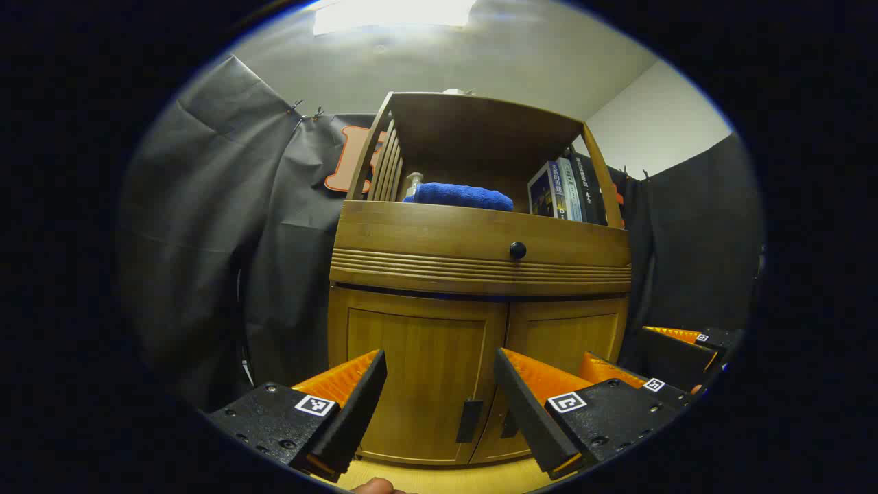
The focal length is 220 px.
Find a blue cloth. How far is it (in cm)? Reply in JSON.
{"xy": [446, 194], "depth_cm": 36.2}
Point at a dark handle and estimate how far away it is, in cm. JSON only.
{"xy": [470, 414], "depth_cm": 25.6}
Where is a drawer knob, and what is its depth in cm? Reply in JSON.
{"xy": [516, 249], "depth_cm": 29.7}
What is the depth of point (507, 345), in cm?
29.6
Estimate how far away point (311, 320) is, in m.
0.591
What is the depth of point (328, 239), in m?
0.661
